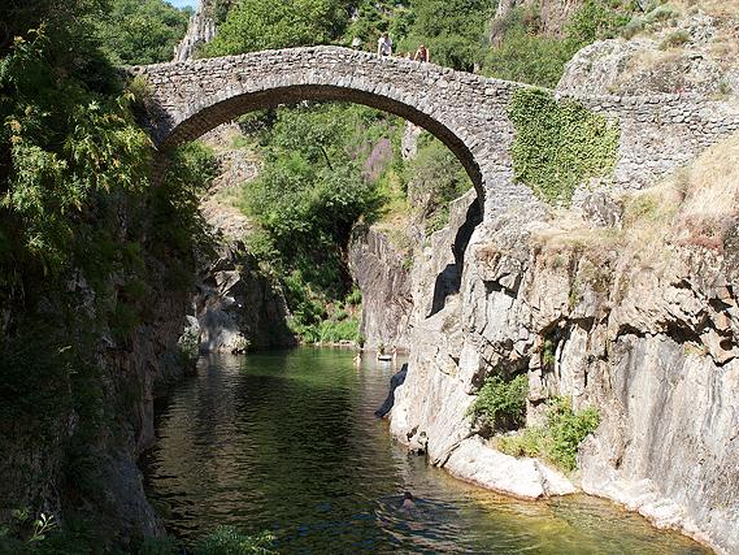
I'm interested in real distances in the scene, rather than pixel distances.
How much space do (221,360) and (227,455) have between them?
18.6 m

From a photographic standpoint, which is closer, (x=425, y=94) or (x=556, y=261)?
(x=556, y=261)

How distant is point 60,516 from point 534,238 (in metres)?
11.1

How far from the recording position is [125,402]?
1372 centimetres

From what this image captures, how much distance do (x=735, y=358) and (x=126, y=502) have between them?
8502 mm

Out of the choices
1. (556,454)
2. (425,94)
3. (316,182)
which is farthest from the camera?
(316,182)

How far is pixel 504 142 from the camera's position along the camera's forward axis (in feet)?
61.9

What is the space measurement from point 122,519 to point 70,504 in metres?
0.67

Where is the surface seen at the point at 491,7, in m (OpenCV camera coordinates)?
(9.99, -22.13, 61.91)

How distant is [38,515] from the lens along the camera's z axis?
6.68 meters

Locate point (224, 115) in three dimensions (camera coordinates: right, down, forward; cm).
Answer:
(-379, -423, 1954)

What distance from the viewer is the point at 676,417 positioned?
39.4 feet

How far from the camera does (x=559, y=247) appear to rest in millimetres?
14982

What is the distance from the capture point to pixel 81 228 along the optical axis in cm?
1064

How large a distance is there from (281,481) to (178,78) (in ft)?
33.1

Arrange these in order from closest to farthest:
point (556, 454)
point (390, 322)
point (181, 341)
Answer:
point (556, 454) → point (181, 341) → point (390, 322)

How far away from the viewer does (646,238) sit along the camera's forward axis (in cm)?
1373

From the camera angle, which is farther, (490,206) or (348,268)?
(348,268)

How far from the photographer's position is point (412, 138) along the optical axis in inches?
1874

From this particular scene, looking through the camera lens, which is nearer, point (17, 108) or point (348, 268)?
point (17, 108)

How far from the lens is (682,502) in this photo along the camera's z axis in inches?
452

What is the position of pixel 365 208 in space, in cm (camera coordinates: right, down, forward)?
(-25, -428, 4676)

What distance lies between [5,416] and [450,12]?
57.9 m
